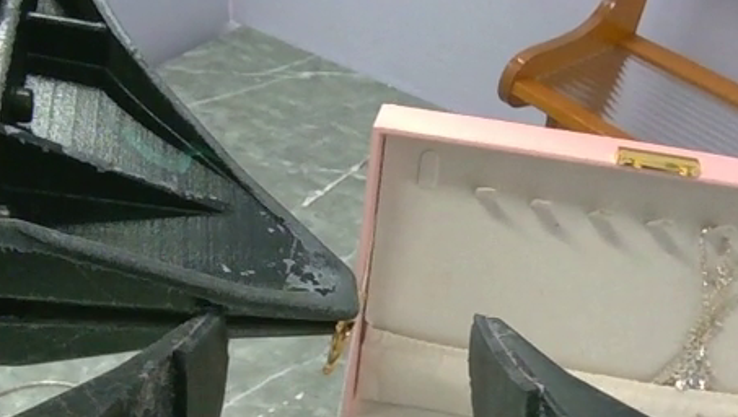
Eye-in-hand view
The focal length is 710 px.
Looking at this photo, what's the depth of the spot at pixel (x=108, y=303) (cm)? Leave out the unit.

13.8

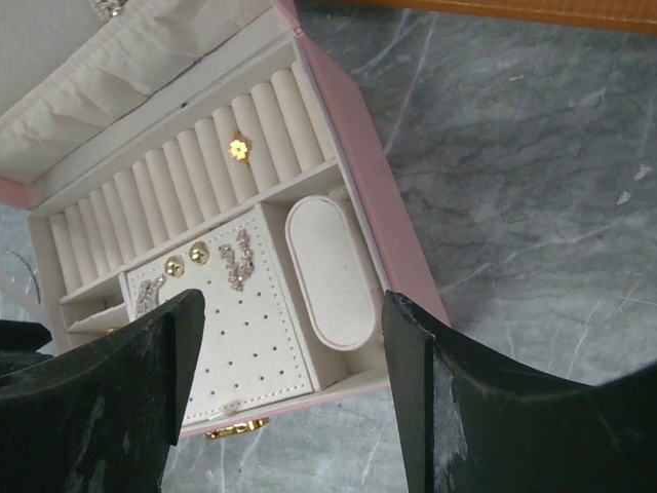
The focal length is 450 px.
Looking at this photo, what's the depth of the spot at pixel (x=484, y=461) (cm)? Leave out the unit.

6.5

